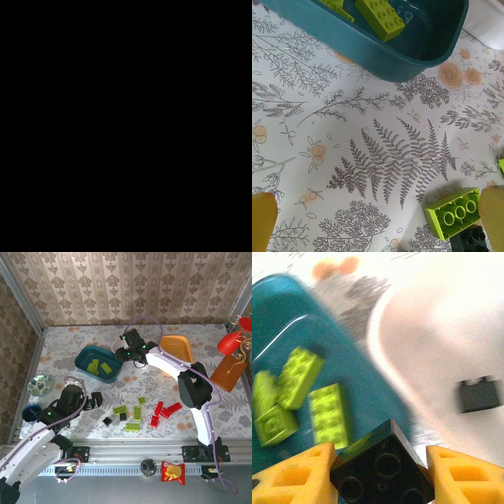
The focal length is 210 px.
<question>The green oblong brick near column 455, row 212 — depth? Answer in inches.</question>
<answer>8.4 in</answer>
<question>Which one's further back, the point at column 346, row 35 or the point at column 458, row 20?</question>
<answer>the point at column 458, row 20</answer>
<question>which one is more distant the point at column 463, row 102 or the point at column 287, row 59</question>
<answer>the point at column 463, row 102</answer>
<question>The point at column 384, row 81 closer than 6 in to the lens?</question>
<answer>no</answer>
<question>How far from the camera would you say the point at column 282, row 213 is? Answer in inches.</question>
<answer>7.1 in</answer>
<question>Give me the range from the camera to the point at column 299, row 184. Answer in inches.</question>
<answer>7.5 in</answer>
